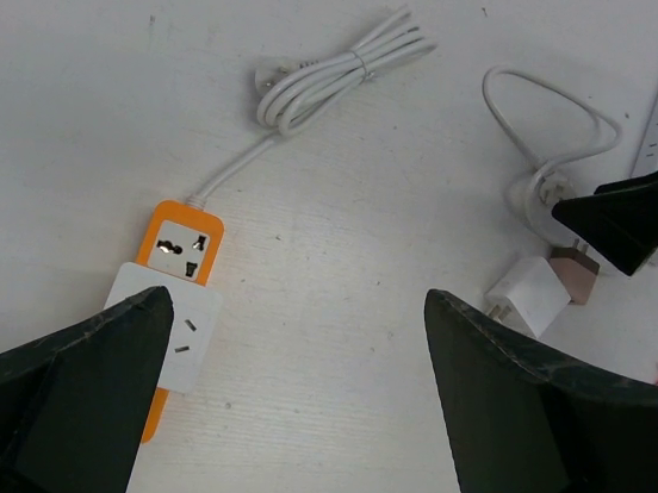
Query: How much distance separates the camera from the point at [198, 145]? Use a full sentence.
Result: From the lens, the point at [198, 145] is about 35.2 centimeters away.
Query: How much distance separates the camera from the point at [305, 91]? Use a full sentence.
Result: From the lens, the point at [305, 91] is about 34.2 centimeters away.
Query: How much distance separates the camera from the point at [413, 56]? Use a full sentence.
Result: From the lens, the point at [413, 56] is about 40.0 centimeters away.
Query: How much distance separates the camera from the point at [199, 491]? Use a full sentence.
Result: From the lens, the point at [199, 491] is about 33.5 centimeters away.
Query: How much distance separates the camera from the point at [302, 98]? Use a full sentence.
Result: From the lens, the point at [302, 98] is about 34.0 centimeters away.
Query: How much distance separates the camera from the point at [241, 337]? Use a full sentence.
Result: From the lens, the point at [241, 337] is about 35.4 centimeters away.
